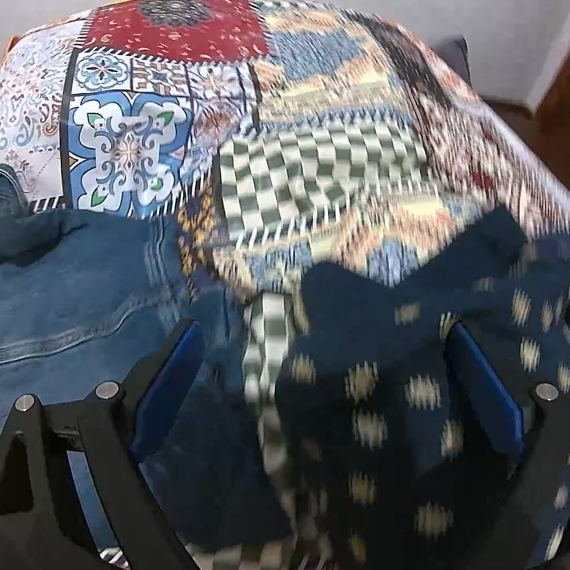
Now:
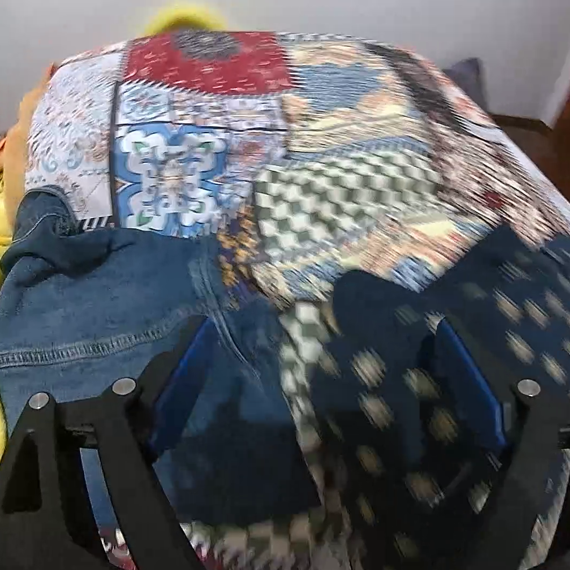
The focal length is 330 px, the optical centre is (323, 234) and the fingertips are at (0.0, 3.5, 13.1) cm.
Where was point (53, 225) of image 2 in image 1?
out of view
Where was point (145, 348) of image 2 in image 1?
[95, 345]
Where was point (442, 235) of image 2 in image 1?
[428, 216]
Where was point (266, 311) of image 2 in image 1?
[226, 304]
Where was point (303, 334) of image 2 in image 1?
[268, 332]
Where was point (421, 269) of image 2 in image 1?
[404, 254]
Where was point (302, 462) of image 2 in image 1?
[267, 482]
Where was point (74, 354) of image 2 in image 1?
[24, 353]
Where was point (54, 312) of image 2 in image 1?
[2, 306]
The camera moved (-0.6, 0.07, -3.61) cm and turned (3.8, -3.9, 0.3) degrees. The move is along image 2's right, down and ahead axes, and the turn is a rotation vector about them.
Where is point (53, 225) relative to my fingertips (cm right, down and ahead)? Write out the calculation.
Same point in image 1: out of view, so can't triangulate
Estimated depth ≈ 20.7 cm
Right of the camera ≈ -22.6 cm
Down from the camera ≈ -0.8 cm
From the fingertips = (right, down, depth) − fingertips = (-22.6, -0.8, 20.7) − (0.0, 3.5, 13.1) = (-22.6, -4.3, 7.6) cm
Between the fingers? no
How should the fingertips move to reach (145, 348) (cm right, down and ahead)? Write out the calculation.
Same point in image 1: (95, 345)
Lens distortion: too large to triangulate
Estimated depth ≈ 21.3 cm
Right of the camera ≈ -13.5 cm
Down from the camera ≈ 8.7 cm
From the fingertips = (right, down, depth) − fingertips = (-13.5, 8.7, 21.3) − (0.0, 3.5, 13.1) = (-13.5, 5.2, 8.2) cm
Between the fingers? no
